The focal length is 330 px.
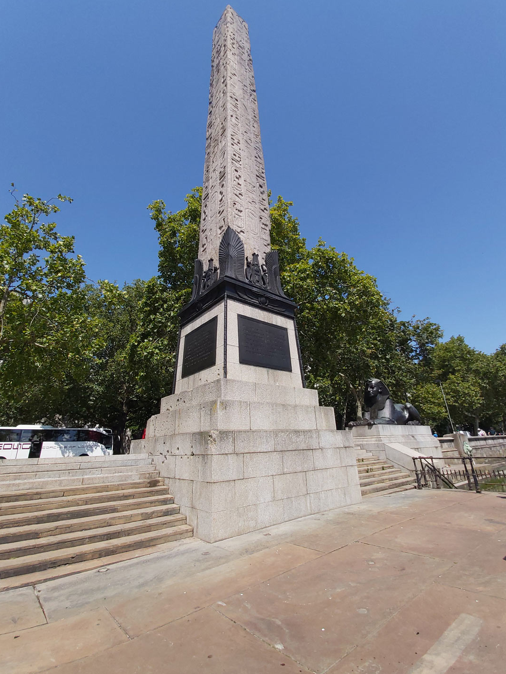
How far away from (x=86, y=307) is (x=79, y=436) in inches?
428

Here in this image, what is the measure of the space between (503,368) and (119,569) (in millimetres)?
54128

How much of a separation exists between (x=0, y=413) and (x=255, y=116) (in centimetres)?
3222

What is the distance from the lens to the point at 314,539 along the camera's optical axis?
5261 millimetres

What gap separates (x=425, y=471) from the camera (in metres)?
12.8

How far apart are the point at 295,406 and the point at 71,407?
2932cm

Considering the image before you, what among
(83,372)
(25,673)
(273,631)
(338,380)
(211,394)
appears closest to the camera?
(25,673)

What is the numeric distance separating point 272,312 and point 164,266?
16.1 m

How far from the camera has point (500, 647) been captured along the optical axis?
247 cm

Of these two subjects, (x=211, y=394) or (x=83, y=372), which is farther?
(x=83, y=372)

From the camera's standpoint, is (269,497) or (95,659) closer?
(95,659)

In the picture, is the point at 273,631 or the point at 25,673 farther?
the point at 273,631

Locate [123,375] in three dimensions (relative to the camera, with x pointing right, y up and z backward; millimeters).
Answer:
(-10873, -3232, -27840)

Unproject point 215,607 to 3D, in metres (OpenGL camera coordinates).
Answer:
(-0.36, -2.61, -3.24)

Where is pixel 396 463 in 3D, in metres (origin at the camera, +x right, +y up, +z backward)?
(5.82, -5.14, -13.71)

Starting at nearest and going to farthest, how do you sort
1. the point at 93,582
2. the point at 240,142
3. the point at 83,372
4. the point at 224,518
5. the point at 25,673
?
1. the point at 25,673
2. the point at 93,582
3. the point at 224,518
4. the point at 240,142
5. the point at 83,372

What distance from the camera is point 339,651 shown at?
8.28ft

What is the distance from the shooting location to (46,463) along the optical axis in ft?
24.6

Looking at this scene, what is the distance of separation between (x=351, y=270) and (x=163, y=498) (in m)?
18.6

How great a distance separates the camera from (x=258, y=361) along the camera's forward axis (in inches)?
304

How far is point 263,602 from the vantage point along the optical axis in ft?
10.9

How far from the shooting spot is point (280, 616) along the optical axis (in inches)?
120

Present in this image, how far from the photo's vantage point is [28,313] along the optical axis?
1516 cm
